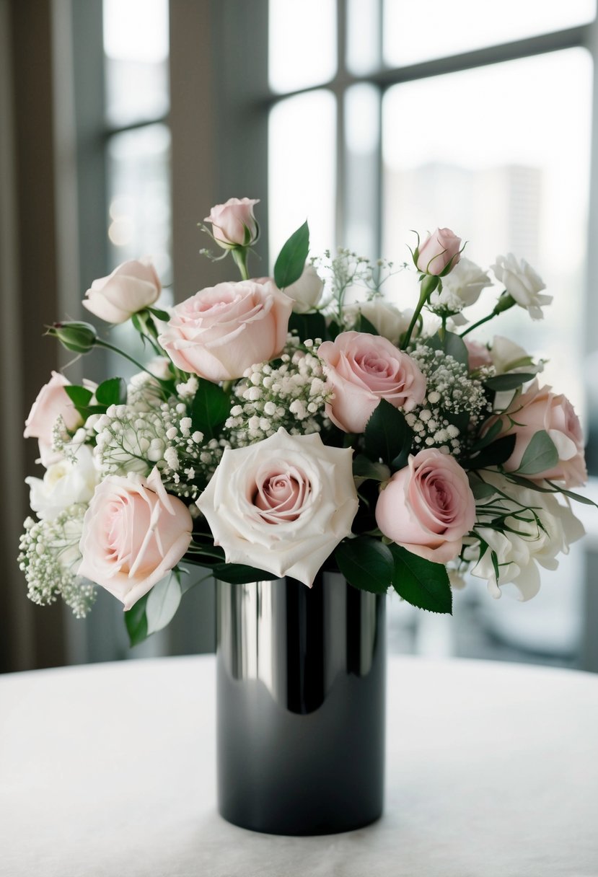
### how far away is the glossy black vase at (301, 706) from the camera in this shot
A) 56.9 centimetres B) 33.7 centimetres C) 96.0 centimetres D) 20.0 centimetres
C

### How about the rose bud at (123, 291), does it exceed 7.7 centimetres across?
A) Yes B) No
B

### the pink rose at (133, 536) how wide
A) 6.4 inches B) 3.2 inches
B

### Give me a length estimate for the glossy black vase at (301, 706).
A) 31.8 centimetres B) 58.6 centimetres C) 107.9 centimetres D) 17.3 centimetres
D

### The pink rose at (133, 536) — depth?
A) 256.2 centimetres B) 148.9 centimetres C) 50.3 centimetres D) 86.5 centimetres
D

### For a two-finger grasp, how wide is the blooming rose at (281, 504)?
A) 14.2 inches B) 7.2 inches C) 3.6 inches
C

